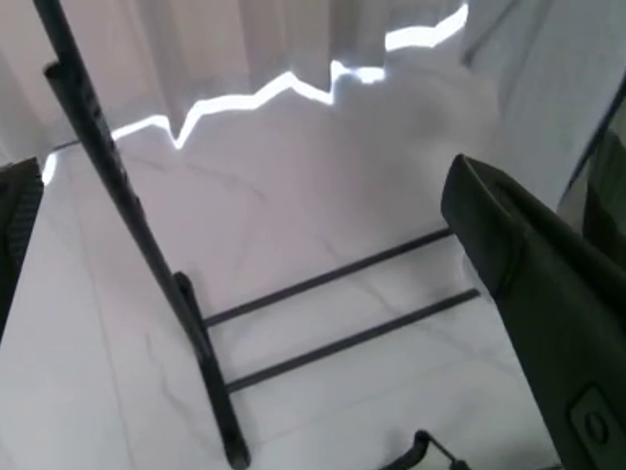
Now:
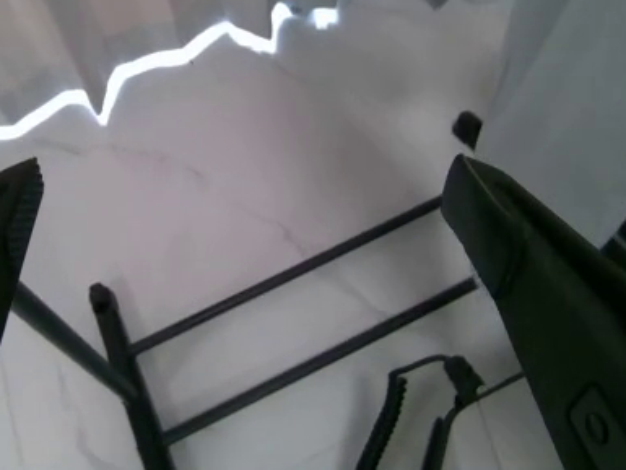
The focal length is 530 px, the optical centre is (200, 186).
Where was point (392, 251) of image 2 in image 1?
[410, 266]
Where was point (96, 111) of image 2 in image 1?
[174, 136]
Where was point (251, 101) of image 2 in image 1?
[306, 138]
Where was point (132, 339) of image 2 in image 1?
[204, 315]
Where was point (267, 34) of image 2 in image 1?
[326, 88]
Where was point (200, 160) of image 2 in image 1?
[262, 182]
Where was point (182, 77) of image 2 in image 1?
[252, 117]
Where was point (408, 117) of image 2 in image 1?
[433, 162]
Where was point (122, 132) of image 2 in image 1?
[198, 155]
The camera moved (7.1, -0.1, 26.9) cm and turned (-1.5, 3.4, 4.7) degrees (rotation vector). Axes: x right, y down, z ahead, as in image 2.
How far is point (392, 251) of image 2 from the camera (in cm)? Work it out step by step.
In image 1: (410, 266)
Lens distortion: small
Corrected for the turn = (410, 266) rotated by (1.5, -3.4, -4.7) degrees = (379, 235)
Shift in y = 235 - 251 = -16 px
Pixels from centre = 235 - 186 = 49 px
Depth = (focal length · move down - pixels from centre · move ahead) / shift = (530 · (-0.1) - 49 · 26.9) / (-16) = (-53 - 1318.1) / (-16) = -1371.1 / (-16) = 85.7 cm
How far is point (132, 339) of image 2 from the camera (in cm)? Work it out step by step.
In image 1: (204, 315)
Lens distortion: small
Corrected for the turn = (204, 315) rotated by (1.5, -3.4, -4.7) degrees = (183, 301)
Shift in x = 183 - 132 = 51 px
Pixels from centre = 183 - 200 = -17 px
Depth = (focal length · move right - pixels from centre · move ahead) / shift = (530 · 7.1 - (-17) · 26.9) / 51 = (3763 - (-457.3)) / 51 = 4220.3 / 51 = 82.8 cm
